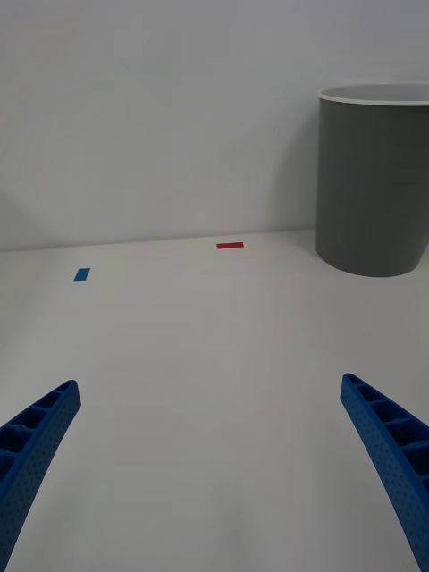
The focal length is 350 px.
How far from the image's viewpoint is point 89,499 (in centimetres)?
27.5

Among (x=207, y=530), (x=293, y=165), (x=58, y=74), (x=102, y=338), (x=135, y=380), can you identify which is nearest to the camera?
(x=207, y=530)

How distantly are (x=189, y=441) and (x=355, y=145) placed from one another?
37.7 centimetres

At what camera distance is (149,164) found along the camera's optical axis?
0.57 m

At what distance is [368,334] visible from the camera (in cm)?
40.4

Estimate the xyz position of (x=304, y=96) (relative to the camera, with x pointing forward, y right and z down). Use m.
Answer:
(0.523, 0.136, -0.288)

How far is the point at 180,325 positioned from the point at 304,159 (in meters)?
0.35

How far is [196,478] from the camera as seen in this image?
283 millimetres

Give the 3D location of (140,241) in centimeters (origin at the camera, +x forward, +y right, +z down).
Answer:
(64.9, -13.4, -8.5)

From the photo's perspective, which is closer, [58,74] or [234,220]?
[58,74]

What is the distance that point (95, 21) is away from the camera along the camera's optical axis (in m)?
0.46

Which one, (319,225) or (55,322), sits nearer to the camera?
(55,322)

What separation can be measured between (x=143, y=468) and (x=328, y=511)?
0.486 feet

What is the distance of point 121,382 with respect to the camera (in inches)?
14.50

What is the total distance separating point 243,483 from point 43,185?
0.54 m

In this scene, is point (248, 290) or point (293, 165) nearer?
point (248, 290)

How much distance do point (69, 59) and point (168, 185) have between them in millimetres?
219

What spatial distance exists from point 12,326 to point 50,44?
383 millimetres

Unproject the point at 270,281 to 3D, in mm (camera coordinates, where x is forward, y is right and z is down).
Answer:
(515, 83, -10)

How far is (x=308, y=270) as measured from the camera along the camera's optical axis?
53.2 centimetres

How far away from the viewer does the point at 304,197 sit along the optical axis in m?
0.61

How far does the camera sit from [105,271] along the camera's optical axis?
0.57 meters

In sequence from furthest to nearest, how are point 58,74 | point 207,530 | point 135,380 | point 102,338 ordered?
point 58,74, point 102,338, point 135,380, point 207,530
